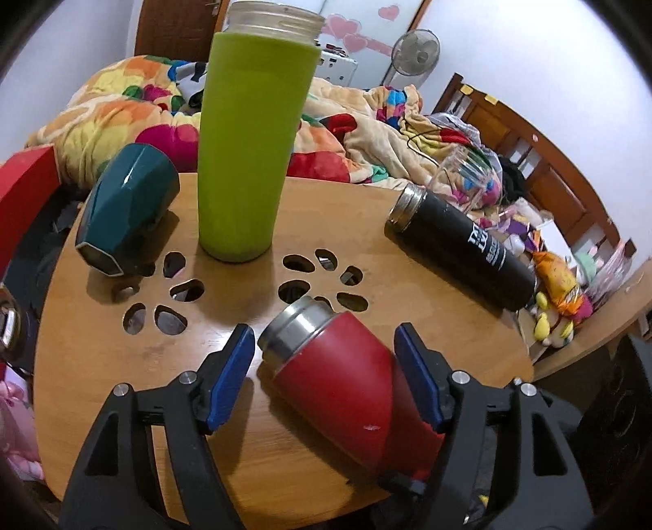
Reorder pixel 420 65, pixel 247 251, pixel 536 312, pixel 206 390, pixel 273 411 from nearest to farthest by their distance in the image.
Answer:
pixel 206 390 → pixel 273 411 → pixel 247 251 → pixel 536 312 → pixel 420 65

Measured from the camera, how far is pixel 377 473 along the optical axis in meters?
0.09

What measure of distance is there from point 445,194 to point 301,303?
10.07 inches

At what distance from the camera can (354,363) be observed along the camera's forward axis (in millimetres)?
107

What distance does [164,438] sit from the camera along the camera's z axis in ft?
0.32

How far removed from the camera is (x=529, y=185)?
922 mm

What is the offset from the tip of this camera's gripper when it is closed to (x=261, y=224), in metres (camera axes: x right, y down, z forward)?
(-0.047, -0.063, 0.046)

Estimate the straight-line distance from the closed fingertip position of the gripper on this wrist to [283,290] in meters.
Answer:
0.08

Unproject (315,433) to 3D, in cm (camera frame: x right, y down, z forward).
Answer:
(-0.7, 10.8, 13.3)

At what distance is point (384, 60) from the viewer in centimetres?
162.1

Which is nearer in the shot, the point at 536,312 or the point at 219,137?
the point at 219,137

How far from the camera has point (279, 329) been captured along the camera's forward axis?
0.12 meters

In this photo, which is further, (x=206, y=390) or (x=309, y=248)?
(x=309, y=248)

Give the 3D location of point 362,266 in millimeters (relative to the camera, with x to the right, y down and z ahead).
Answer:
(34, 3, 238)

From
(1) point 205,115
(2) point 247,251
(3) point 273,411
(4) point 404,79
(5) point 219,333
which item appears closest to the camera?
(1) point 205,115

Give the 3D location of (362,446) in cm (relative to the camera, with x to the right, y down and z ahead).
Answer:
(1.7, 8.6, 9.4)

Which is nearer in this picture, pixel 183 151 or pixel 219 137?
pixel 219 137

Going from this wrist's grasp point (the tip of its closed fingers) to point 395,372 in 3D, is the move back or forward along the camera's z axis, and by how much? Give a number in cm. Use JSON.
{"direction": "back", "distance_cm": 2.4}

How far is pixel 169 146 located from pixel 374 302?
41.0 cm

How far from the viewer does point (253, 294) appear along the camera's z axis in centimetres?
18.3

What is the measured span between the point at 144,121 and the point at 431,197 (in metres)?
0.48

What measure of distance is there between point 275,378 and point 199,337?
69 mm

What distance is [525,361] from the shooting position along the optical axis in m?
0.24

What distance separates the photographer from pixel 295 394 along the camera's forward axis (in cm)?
10.8

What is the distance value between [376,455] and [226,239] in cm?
16.7

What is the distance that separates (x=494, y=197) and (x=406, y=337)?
863mm

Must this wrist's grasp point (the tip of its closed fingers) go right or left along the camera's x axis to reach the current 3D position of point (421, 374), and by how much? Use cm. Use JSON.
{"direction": "right", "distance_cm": 3.5}
